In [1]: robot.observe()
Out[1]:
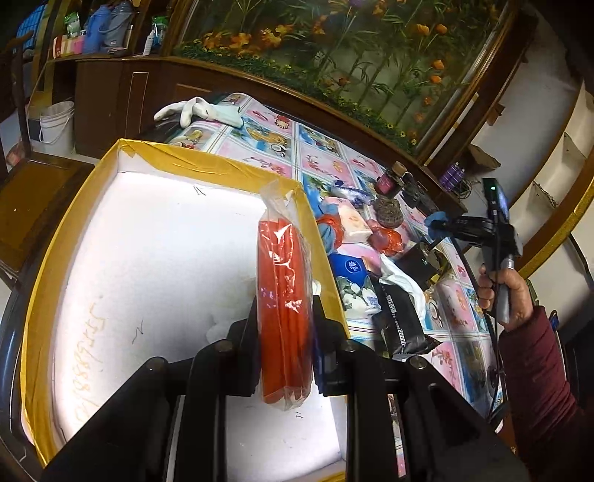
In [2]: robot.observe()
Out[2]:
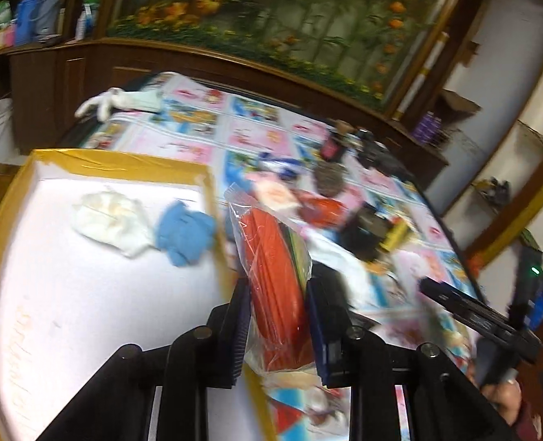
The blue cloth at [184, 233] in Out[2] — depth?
As far as I can tell, the blue cloth at [184, 233] in Out[2] is 8.7 in from the camera.
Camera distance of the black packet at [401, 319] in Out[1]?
The range from the camera to the black packet at [401, 319] in Out[1] is 8.4 in.
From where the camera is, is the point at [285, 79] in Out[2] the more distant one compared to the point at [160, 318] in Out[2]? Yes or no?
Yes
